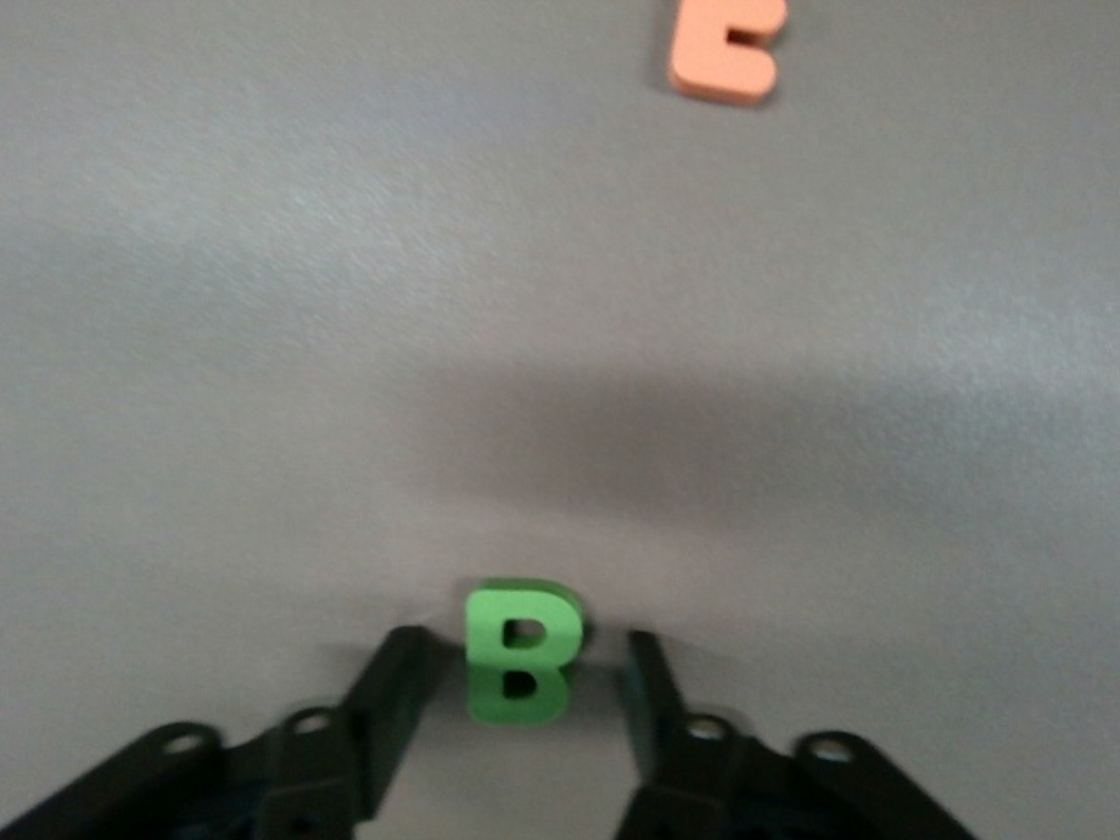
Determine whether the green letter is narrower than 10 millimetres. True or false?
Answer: false
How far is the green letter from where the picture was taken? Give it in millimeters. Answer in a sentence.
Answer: It's about 152 millimetres away.
